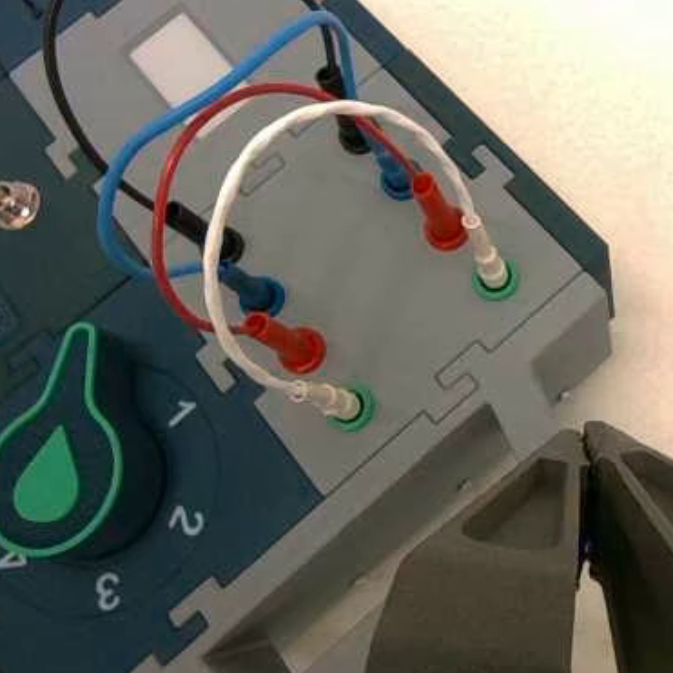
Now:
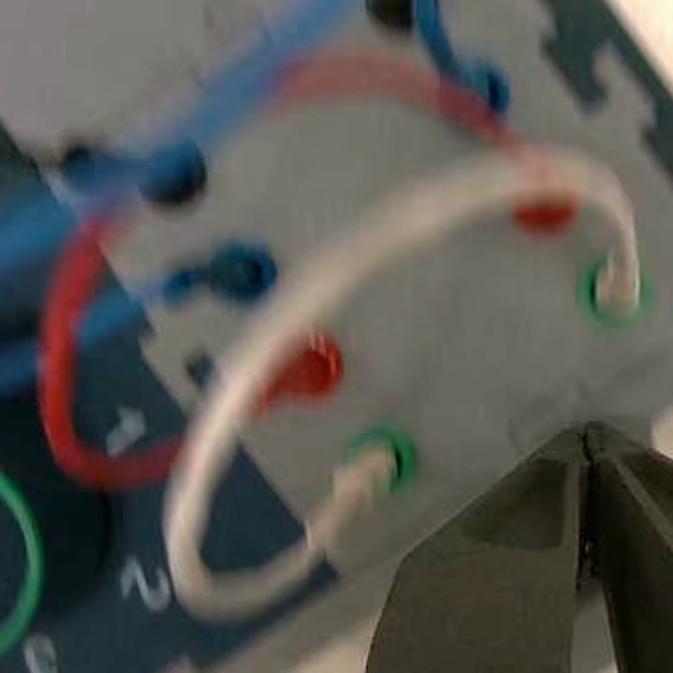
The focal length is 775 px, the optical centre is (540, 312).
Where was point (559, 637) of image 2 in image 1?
on the gripper
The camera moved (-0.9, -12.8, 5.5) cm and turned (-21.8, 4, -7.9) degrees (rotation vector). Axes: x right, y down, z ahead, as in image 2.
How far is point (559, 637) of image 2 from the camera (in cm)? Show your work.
Match in image 1: it moves with the camera, so can't triangulate
Depth: about 7.1 cm
